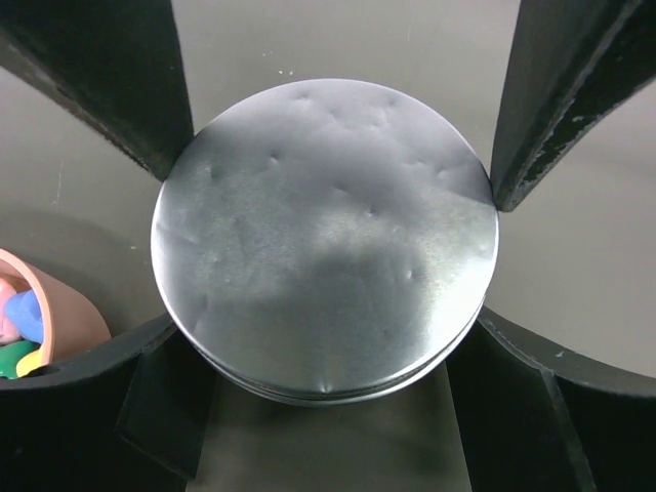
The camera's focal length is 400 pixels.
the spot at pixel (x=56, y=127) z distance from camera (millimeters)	185
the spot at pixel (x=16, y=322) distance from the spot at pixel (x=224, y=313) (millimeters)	95
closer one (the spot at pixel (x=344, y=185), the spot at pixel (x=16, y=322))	spot at pixel (x=344, y=185)
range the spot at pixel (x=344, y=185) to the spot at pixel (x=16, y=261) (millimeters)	97
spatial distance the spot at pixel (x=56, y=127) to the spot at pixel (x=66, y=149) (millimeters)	14
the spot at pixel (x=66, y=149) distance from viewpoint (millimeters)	180
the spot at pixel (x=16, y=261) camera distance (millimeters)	113
